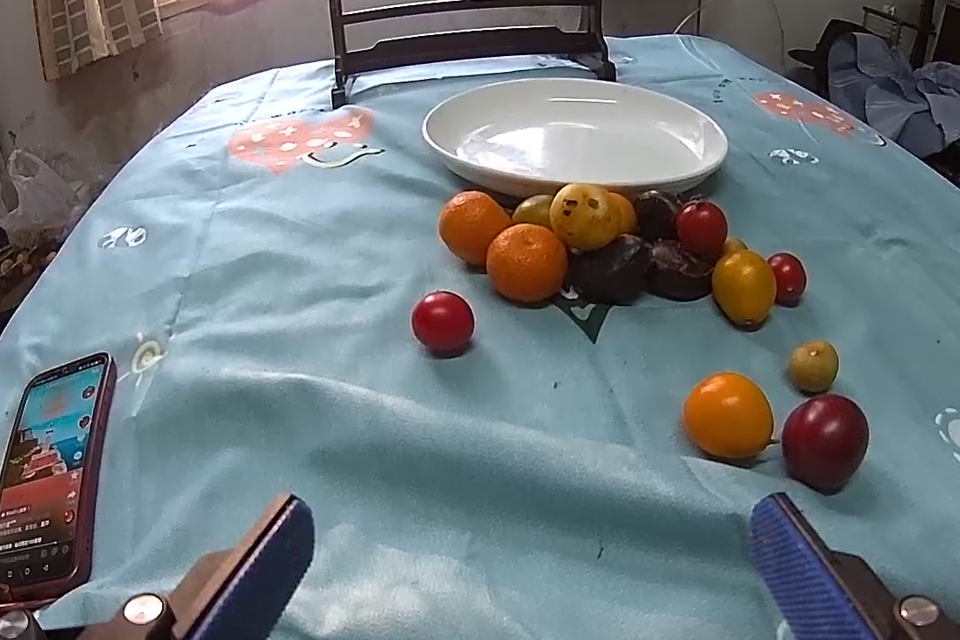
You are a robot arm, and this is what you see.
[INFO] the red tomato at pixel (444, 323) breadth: 32 millimetres
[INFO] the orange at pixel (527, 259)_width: 44 millimetres
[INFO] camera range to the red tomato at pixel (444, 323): 261 millimetres
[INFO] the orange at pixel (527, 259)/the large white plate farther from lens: The large white plate
